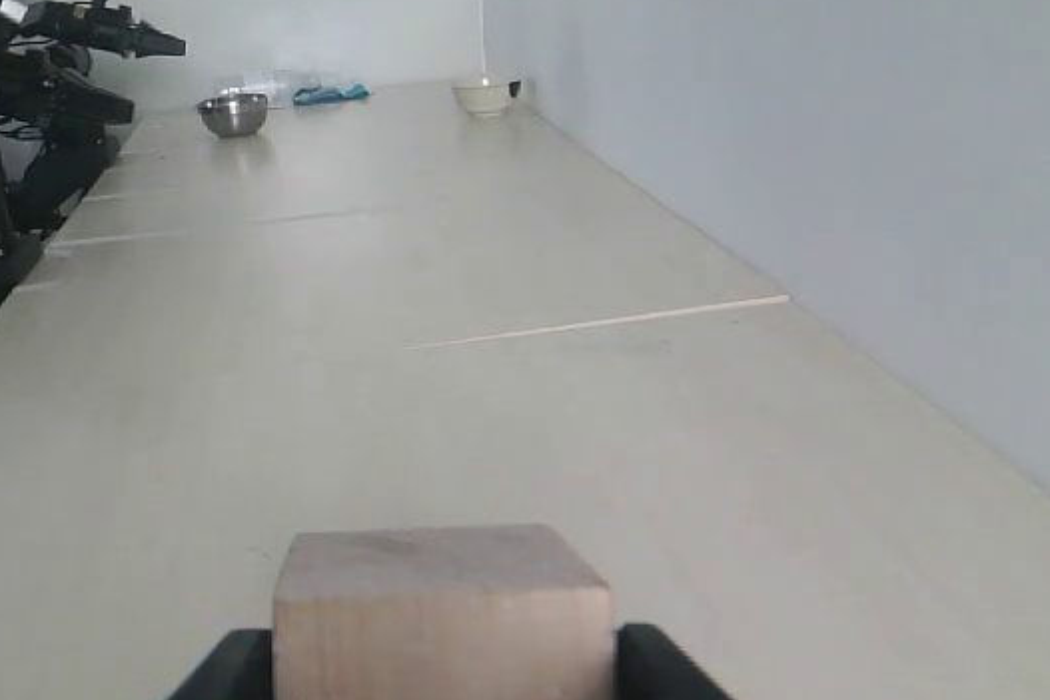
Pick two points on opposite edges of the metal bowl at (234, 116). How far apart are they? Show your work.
Real size ~ 11.0 cm
Opposite edges: (200, 114), (266, 114)
Size in the image = 266 - 200 = 66 px
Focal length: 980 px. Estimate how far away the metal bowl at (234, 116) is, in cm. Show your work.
Distance from the camera = focal length * real size / size in the image = 980 * 11.0 / 66 = 163.3 cm
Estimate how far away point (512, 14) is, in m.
1.599
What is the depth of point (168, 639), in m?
0.494
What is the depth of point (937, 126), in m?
0.581
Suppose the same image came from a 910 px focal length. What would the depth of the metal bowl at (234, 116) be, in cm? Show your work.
Distance from the camera = focal length * real size / size in the image = 910 * 11.0 / 66 = 151.7 cm
